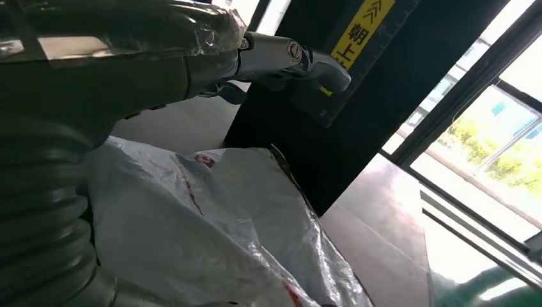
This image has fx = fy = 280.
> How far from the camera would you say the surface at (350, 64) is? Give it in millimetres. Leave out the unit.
237
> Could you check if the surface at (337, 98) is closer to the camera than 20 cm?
no
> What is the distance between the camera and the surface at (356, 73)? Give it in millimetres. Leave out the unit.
237
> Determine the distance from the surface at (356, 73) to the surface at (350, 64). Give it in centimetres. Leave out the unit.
0.9
